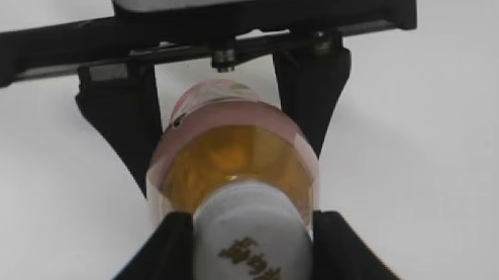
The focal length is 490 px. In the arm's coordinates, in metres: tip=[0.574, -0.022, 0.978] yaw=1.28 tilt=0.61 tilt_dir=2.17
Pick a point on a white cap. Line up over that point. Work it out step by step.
White cap: at (252, 263)
Where the gripper would land: (254, 250)
Gap right in the image ≈ 0.000 m
Gap up in the image ≈ -0.003 m
Image right, in the arm's axes = (cos(yaw), sin(yaw)) = (cos(1.28), sin(1.28)) = (0.287, 0.958)
Image up, in the arm's axes = (-sin(yaw), cos(yaw)) = (-0.958, 0.287)
Move = gap right × image right + gap up × image up = 0.000 × (0.287, 0.958) + (-0.003) × (-0.958, 0.287) = (0.003, -0.001) m
Target = tip + move = (0.574, -0.022) + (0.003, -0.001) = (0.577, -0.023) m
Length of the move = √(0.003² + (-0.001)²) = 0.003 m
Already lined up (within 0.02 m)? 0.003 < 0.02, so yes
